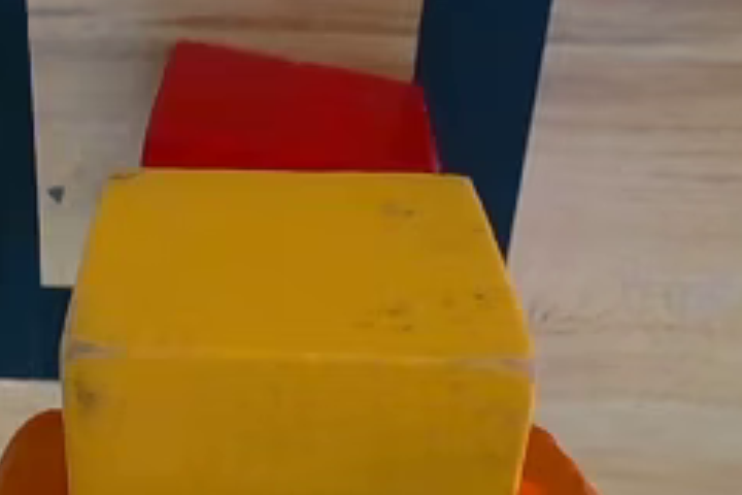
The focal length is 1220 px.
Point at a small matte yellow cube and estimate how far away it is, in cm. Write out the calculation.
Pixel: (298, 375)
Opposite edges: (65, 419), (525, 428)
Span in pixels = √((525 - 65)² + (428 - 419)²) = 460 px
Actual span ≈ 4.3 cm
Depth = focal length × actual span / span in pixels = 1220 × 4.3 / 460 = 11.4 cm
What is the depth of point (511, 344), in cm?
11.0
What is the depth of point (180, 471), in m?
0.12
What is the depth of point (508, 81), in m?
0.19
